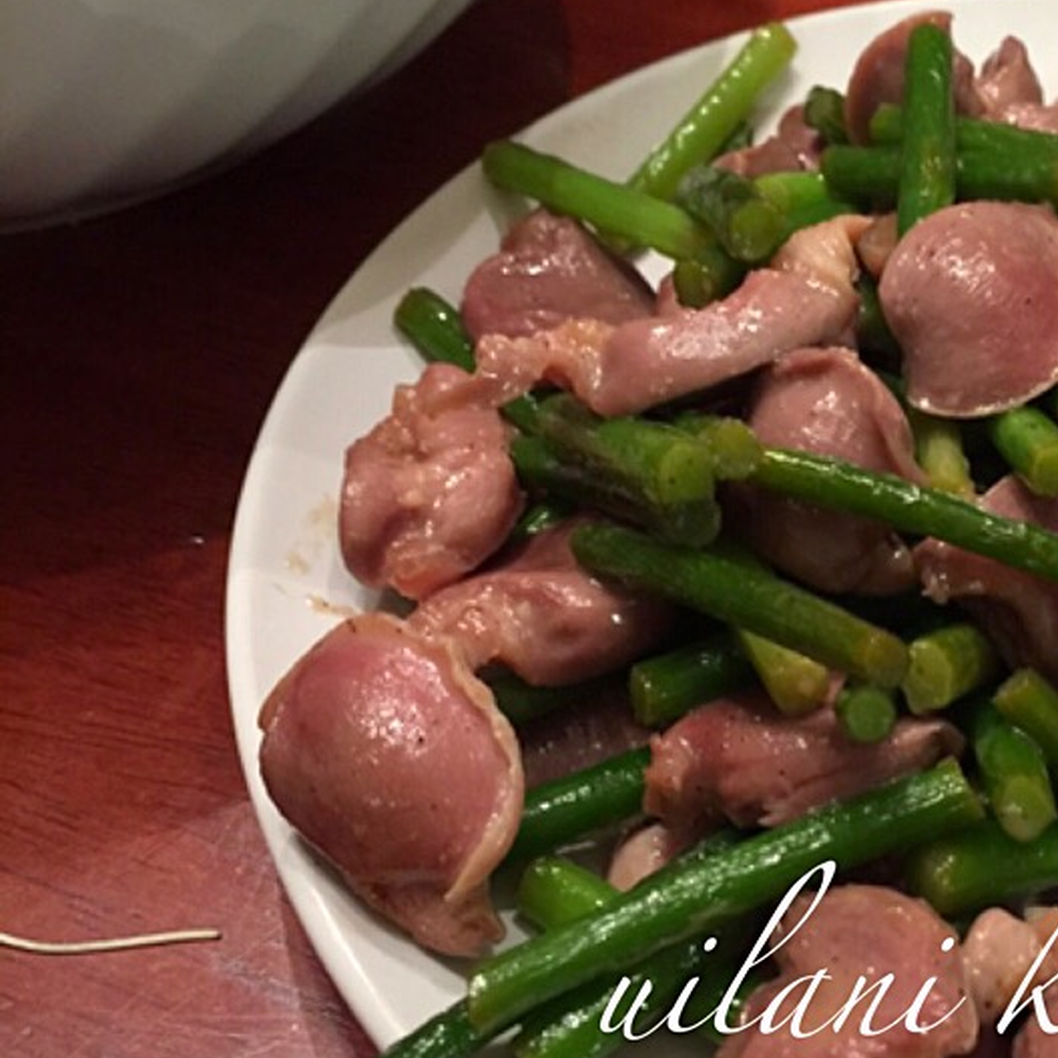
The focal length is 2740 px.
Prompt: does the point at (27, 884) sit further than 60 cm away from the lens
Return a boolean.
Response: False

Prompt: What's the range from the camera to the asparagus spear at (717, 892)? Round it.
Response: About 39 cm from the camera.

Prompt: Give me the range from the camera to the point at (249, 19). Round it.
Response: Approximately 45 cm.

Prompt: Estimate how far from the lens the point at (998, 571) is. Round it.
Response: Close to 41 cm.

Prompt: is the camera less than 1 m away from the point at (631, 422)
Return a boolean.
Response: True

